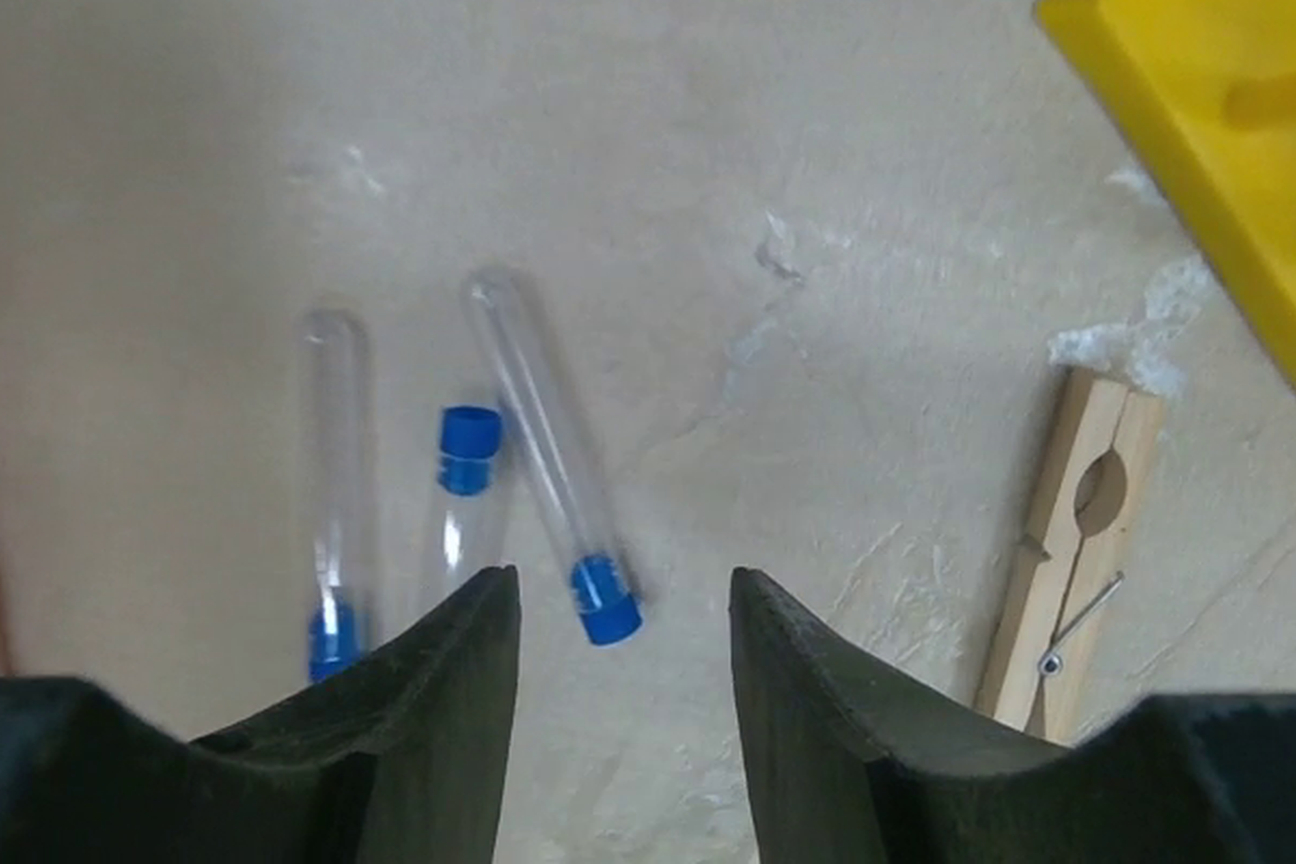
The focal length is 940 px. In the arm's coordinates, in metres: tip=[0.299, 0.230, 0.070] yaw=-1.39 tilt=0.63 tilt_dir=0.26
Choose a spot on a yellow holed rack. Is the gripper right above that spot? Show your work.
Yellow holed rack: at (1294, 35)
Going straight down, the gripper lands at: (638, 492)
Error right in the image ~ 0.126 m
Error up in the image ~ 0.093 m
Image right, in the arm's axes = (cos(yaw), sin(yaw)) = (cos(-1.39), sin(-1.39)) = (0.180, -0.984)
Image up, in the arm's axes = (-sin(yaw), cos(yaw)) = (0.984, 0.180)
Move = error right * image right + error up * image up = 0.126 * (0.180, -0.984) + 0.093 * (0.984, 0.180) = (0.114, -0.107) m
New position = tip + move = (0.299, 0.230) + (0.114, -0.107) = (0.413, 0.123) m
Distance to move = sqrt(0.114**2 + (-0.107)**2) = 0.156 m
Lined up (within 0.02 m)? 0.156 >= 0.02, so no
